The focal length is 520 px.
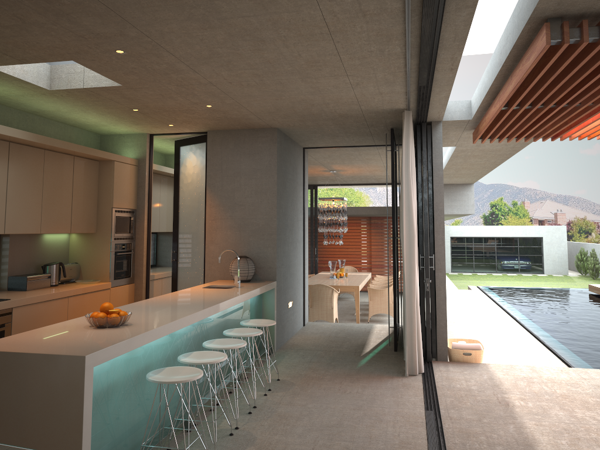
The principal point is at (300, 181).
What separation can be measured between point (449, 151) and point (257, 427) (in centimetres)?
733

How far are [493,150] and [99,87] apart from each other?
6.66 metres

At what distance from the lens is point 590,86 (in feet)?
14.6

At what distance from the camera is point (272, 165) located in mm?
6975

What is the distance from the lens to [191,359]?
3.89m

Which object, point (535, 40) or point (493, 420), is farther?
point (493, 420)

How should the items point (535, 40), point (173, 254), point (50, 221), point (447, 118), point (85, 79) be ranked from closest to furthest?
point (535, 40)
point (85, 79)
point (50, 221)
point (447, 118)
point (173, 254)

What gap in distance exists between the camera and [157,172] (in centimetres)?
828

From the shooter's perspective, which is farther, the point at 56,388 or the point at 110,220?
the point at 110,220

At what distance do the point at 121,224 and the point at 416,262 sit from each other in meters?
3.88

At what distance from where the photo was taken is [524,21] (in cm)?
350

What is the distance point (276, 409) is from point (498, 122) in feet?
12.4

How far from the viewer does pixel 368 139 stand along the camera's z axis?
790 centimetres

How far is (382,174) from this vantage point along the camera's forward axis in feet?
42.7

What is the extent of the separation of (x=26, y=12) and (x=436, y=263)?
16.7 feet

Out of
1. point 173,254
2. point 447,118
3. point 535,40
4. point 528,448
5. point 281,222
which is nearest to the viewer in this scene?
point 535,40

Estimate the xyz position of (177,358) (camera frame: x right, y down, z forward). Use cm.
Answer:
(-101, 146, 428)

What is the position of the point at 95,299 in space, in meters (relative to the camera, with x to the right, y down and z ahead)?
(-2.50, 1.44, 6.32)

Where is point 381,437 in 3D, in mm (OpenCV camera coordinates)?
(625, 1955, 3956)

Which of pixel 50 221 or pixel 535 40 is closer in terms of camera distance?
pixel 535 40

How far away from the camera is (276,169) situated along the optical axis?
6.96 meters

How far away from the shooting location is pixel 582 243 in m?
29.9

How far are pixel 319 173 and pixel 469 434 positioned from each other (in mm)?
8982
